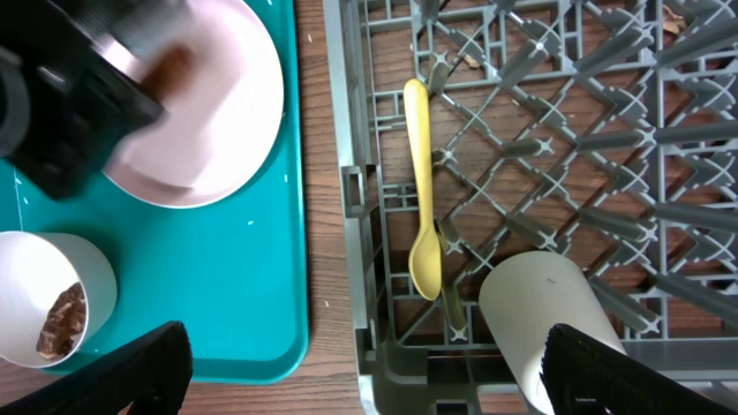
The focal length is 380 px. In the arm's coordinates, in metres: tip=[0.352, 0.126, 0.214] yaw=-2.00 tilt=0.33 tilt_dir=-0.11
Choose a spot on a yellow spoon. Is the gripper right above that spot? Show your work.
Yellow spoon: pixel (427, 247)
Spot straight below the gripper: (395, 219)
Error right in the image ≈ 0.024 m
Error up in the image ≈ -0.014 m
Image right, in the arm's axes = (cos(yaw), sin(yaw)) = (cos(-2.00), sin(-2.00)) = (-0.416, -0.909)
Image up, in the arm's axes = (-sin(yaw), cos(yaw)) = (0.909, -0.416)
Move = error right × image right + error up × image up = 0.024 × (-0.416, -0.909) + (-0.014) × (0.909, -0.416) = (-0.023, -0.016) m
New position = tip + move = (0.352, 0.126) + (-0.023, -0.016) = (0.329, 0.110) m
Length of the move = √((-0.023)² + (-0.016)²) = 0.028 m
Lined up (within 0.02 m)? 0.028 ≥ 0.02, so no
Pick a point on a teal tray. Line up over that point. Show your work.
Teal tray: pixel (209, 261)
Spot straight below the gripper: (395, 219)
Error right in the image ≈ -0.167 m
Error up in the image ≈ -0.043 m
Image right, in the arm's axes = (cos(yaw), sin(yaw)) = (cos(-2.00), sin(-2.00)) = (-0.416, -0.909)
Image up, in the arm's axes = (-sin(yaw), cos(yaw)) = (0.909, -0.416)
Move = error right × image right + error up × image up = -0.167 × (-0.416, -0.909) + (-0.043) × (0.909, -0.416) = (0.030, 0.170) m
New position = tip + move = (0.352, 0.126) + (0.030, 0.170) = (0.382, 0.296) m
Length of the move = √(0.030² + 0.170²) = 0.173 m
Lined up to begin with (within 0.02 m)? 0.173 ≥ 0.02, so no
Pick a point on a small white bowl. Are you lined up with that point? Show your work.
Small white bowl: pixel (35, 283)
Spot straight below the gripper: (395, 219)
Error right in the image ≈ -0.337 m
Error up in the image ≈ -0.068 m
Image right, in the arm's axes = (cos(yaw), sin(yaw)) = (cos(-2.00), sin(-2.00)) = (-0.416, -0.909)
Image up, in the arm's axes = (-sin(yaw), cos(yaw)) = (0.909, -0.416)
Move = error right × image right + error up × image up = -0.337 × (-0.416, -0.909) + (-0.068) × (0.909, -0.416) = (0.078, 0.335) m
New position = tip + move = (0.352, 0.126) + (0.078, 0.335) = (0.430, 0.461) m
Length of the move = √(0.078² + 0.335²) = 0.344 m
Lined up (within 0.02 m)? 0.344 ≥ 0.02, so no
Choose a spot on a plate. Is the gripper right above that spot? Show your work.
Plate: pixel (188, 160)
Spot straight below the gripper: (395, 219)
Error right in the image ≈ -0.181 m
Error up in the image ≈ 0.046 m
Image right, in the arm's axes = (cos(yaw), sin(yaw)) = (cos(-2.00), sin(-2.00)) = (-0.416, -0.909)
Image up, in the arm's axes = (-sin(yaw), cos(yaw)) = (0.909, -0.416)
Move = error right × image right + error up × image up = -0.181 × (-0.416, -0.909) + 0.046 × (0.909, -0.416) = (0.117, 0.145) m
New position = tip + move = (0.352, 0.126) + (0.117, 0.145) = (0.469, 0.271) m
Length of the move = √(0.117² + 0.145²) = 0.186 m
Lined up (within 0.02 m)? 0.186 ≥ 0.02, so no
